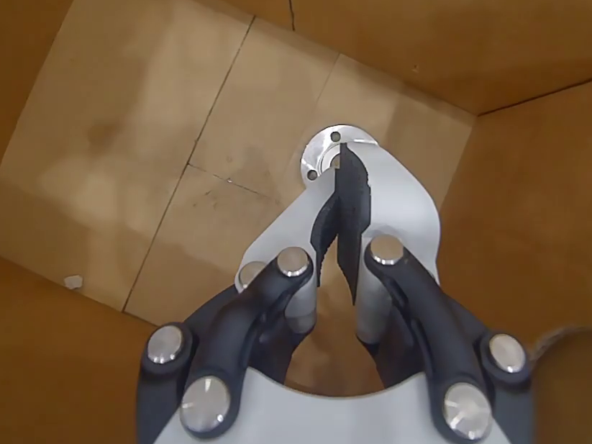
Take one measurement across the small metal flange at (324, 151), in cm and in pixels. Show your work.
True size ≈ 4.9 cm
Edge pixels: (300, 165), (362, 129)
Size in pixels = √((362 − 300)² + (165 − 129)²) = 72 px
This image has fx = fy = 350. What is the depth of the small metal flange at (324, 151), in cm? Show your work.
Distance from the camera = focal length × true size ÷ size in pixels = 350 × 4.9 ÷ 72 = 23.8 cm
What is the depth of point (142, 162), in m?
0.233
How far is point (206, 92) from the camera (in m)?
0.235
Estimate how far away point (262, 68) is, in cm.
23.6
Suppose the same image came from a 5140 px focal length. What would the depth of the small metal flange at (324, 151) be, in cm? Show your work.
Distance from the camera = focal length × true size ÷ size in pixels = 5140 × 4.9 ÷ 72 = 349.8 cm
